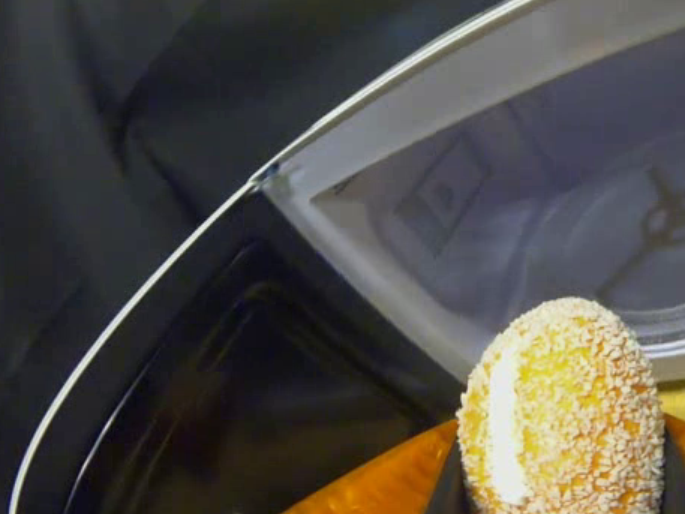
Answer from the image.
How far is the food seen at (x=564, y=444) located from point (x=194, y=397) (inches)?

6.1

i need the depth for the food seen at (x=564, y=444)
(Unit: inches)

3.9

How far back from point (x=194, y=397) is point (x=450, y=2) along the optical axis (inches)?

10.9

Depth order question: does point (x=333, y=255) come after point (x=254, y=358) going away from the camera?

yep

